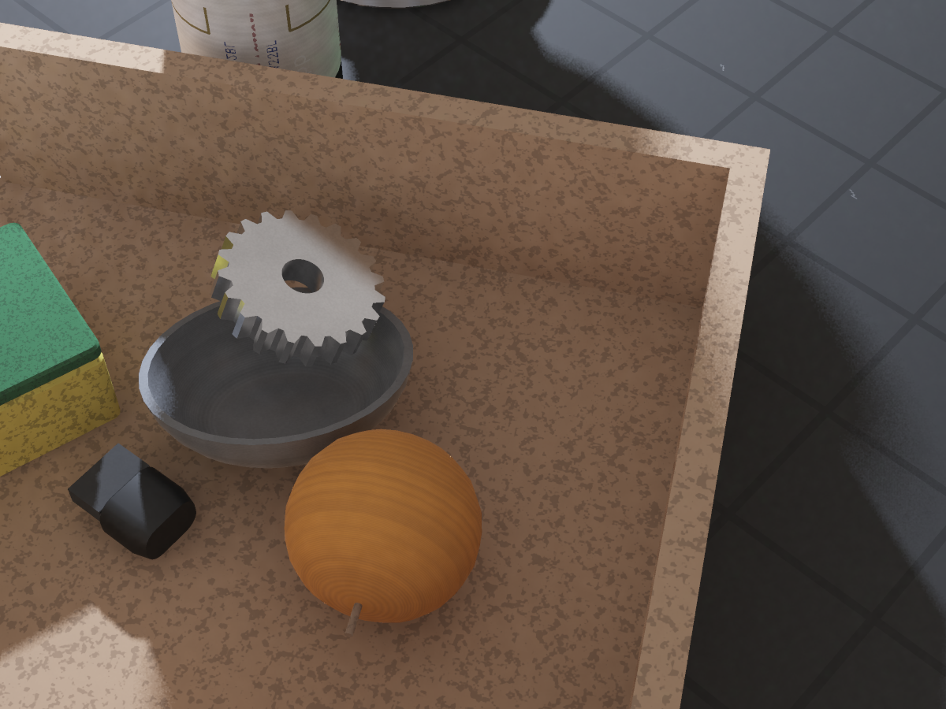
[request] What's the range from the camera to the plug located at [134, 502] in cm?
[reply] approximately 47.0 cm
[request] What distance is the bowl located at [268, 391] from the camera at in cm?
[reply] approximately 51.2 cm
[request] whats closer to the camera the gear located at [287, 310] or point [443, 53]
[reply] the gear located at [287, 310]
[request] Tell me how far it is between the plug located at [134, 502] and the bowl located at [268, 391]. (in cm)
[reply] approximately 6.6 cm
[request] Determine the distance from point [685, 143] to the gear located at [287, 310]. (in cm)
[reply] approximately 14.3 cm
